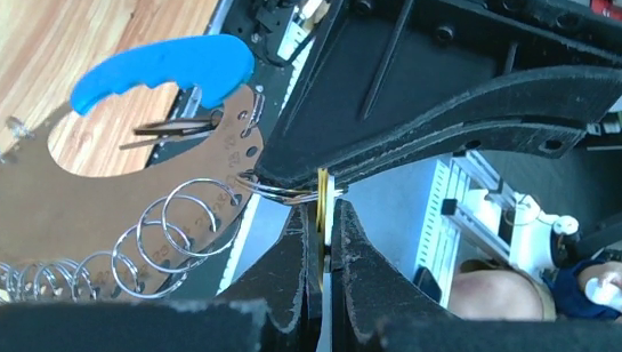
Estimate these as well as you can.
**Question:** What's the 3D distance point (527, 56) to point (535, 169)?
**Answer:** 369.8 cm.

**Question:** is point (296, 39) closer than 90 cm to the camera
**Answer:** Yes.

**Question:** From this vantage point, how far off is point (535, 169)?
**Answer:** 351.5 cm.

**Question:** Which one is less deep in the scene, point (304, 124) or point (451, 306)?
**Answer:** Point (304, 124).

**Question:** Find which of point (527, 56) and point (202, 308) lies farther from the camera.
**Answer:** Point (527, 56).

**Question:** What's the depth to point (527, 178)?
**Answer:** 339.9 cm.

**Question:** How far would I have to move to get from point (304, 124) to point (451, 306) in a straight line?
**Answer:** 79.8 cm.

